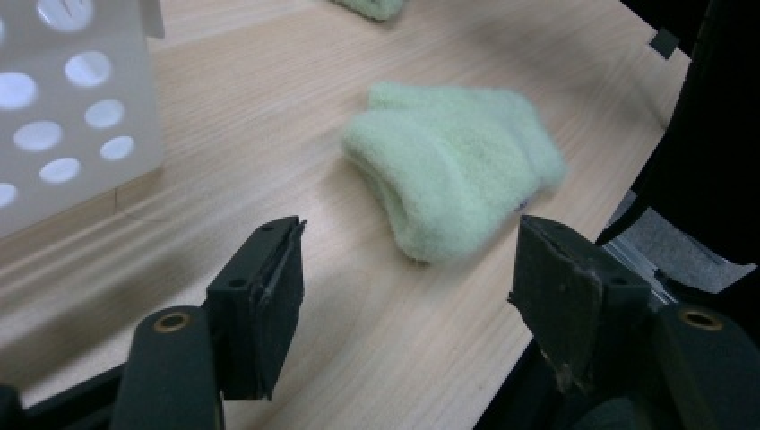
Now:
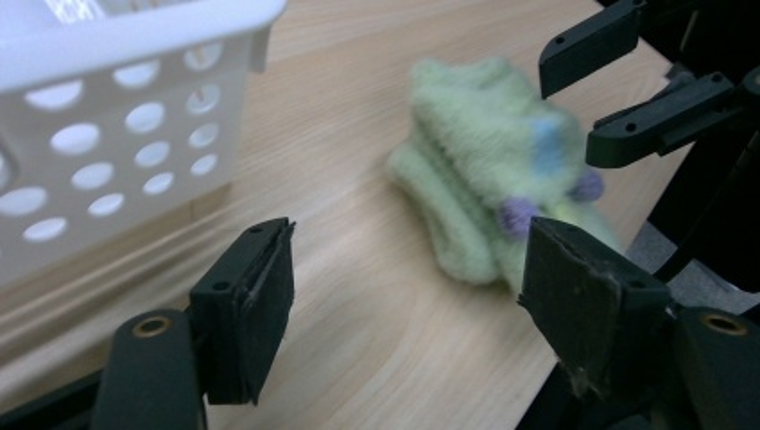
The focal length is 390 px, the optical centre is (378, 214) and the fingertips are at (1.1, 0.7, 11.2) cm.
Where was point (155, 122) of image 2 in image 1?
[25, 97]
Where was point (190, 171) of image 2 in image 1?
[100, 155]
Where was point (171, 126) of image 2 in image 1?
[51, 102]
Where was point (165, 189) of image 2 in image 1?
[72, 176]
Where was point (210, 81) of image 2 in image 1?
[89, 47]
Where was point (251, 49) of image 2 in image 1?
[140, 6]
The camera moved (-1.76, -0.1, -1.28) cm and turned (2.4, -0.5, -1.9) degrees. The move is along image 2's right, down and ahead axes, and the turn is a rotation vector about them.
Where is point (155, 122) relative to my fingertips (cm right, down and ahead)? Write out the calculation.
In image 1: (25, 97)
Lens distortion: small
Without the rotation = (25, 97) rotated by (-2.4, 0.5, 1.9) degrees = (39, 104)
Parallax in x = 39 - 155 = -116 px
Pixels from centre = 39 - 378 = -339 px
Depth = (focal length × move right - pixels from centre × move ahead) / parallax = (390 × (-1.76) - (-339) × (-1.28)) / (-116) = (-686.4 - 433.92) / (-116) = -1120.32 / (-116) = 9.7 cm
Right of the camera = (x - centre x) × depth / focal length = (155 - 378) × 9.7 / 390 = -5.5 cm
Down from the camera = (y - centre y) × depth / focal length = (122 - 214) × 9.7 / 390 = -2.3 cm
Offset = (right, down, depth) - fingertips = (-5.5, -2.3, 9.7) - (1.1, 0.7, 11.2) = (-6.6, -3.0, -1.5) cm
Is that point where the fingertips would close? no
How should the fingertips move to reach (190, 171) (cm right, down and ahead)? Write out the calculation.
In image 1: (100, 155)
Lens distortion: small
Without the rotation = (100, 155) rotated by (-2.4, 0.5, 1.9) degrees = (109, 163)
Parallax in x = 109 - 190 = -81 px
Pixels from centre = 109 - 378 = -269 px
Depth = (focal length × move right - pixels from centre × move ahead) / parallax = (390 × (-1.76) - (-269) × (-1.28)) / (-81) = (-686.4 - 344.32) / (-81) = -1030.72 / (-81) = 12.7 cm
Right of the camera = (x - centre x) × depth / focal length = (190 - 378) × 12.7 / 390 = -6.1 cm
Down from the camera = (y - centre y) × depth / focal length = (171 - 214) × 12.7 / 390 = -1.4 cm
Offset = (right, down, depth) - fingertips = (-6.1, -1.4, 12.7) - (1.1, 0.7, 11.2) = (-7.2, -2.1, 1.5) cm
Is that point where the fingertips would close? no
